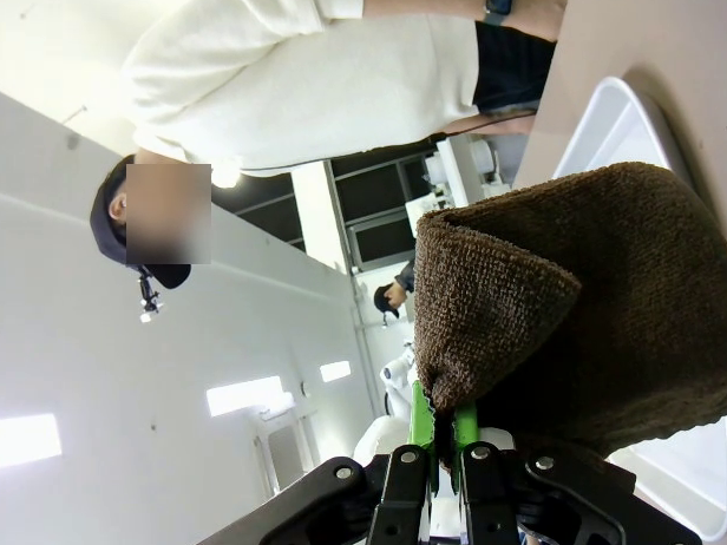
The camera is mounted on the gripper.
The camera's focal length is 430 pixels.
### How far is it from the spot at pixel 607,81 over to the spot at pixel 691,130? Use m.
Close to 0.08 meters.

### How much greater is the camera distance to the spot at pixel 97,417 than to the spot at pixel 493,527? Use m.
Around 1.55 meters, I think.

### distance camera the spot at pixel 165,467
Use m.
The spot at pixel 165,467 sits about 1.93 meters away.

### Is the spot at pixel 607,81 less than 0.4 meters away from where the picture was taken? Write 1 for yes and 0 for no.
1

